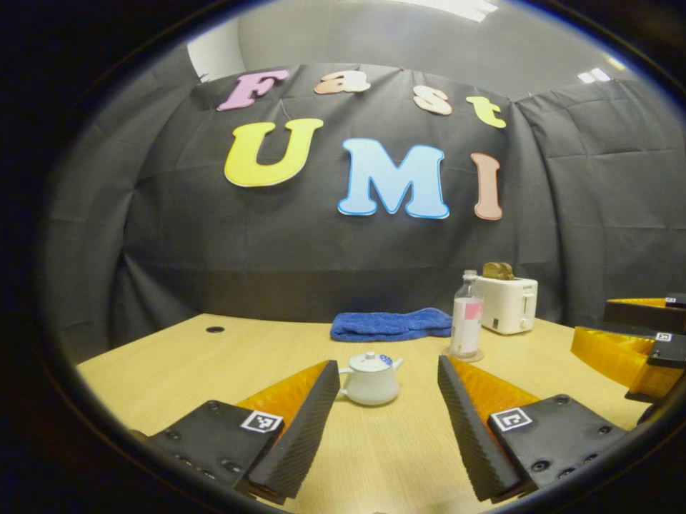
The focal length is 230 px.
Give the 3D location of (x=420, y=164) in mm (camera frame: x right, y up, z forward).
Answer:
(263, 382, 724)

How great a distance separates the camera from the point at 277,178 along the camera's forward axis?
0.709 meters

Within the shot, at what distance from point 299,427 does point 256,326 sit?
65.9cm

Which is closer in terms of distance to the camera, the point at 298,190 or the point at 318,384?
the point at 318,384

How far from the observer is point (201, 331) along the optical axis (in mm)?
546

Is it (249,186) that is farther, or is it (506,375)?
(249,186)

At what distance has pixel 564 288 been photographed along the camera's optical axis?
0.560 m

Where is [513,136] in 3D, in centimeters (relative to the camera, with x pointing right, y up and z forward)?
(76.5, 67.9, 71.5)

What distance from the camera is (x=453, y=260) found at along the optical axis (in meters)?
0.707

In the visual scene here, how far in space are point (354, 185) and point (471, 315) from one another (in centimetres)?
56.8

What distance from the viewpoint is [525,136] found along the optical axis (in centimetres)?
68.2

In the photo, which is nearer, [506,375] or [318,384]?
[318,384]

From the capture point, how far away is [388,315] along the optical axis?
68.1 cm

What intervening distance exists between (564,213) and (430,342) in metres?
0.785

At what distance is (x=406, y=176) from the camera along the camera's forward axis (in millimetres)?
722

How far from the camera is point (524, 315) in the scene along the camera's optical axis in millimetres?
441

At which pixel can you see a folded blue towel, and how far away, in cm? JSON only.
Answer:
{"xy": [392, 324], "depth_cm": 60.3}

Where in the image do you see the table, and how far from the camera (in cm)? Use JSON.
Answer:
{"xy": [229, 357], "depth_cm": 40.7}

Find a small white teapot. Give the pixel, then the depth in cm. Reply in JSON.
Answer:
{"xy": [371, 385], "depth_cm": 26.1}

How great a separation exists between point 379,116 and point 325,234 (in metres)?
0.587
